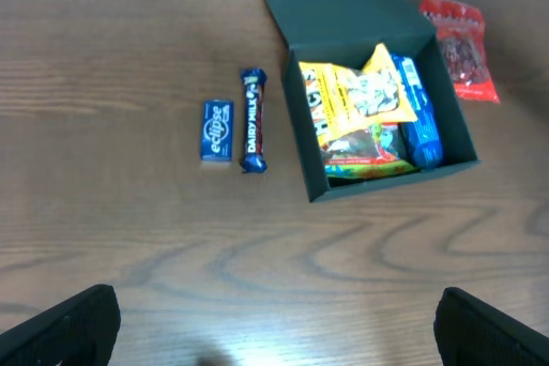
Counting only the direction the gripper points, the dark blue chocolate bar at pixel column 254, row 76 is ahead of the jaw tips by 16 inches.
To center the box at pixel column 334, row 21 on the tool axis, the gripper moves 3 inches right and 2 inches up.
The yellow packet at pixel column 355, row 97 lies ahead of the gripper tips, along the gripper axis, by 15 inches.
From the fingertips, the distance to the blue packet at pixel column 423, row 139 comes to 17 inches.
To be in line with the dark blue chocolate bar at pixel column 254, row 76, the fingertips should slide 1 inch left.
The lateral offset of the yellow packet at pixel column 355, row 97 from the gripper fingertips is 4 inches right.
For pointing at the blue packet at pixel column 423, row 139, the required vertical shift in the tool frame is down.
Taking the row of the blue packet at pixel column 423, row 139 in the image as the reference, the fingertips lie below it.
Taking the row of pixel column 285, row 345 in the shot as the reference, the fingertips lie above it.
